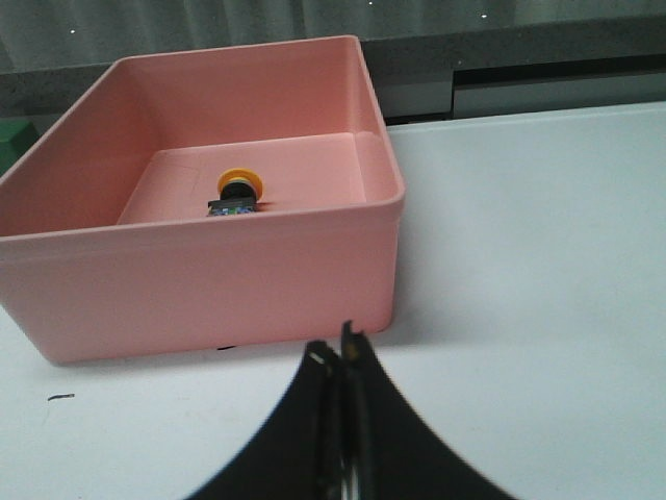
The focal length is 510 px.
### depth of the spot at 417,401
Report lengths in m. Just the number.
0.280

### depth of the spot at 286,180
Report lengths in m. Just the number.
0.482

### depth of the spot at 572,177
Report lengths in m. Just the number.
0.452

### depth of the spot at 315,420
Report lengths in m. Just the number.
0.080

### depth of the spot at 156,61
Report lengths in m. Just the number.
0.505

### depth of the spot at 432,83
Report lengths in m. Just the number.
0.559

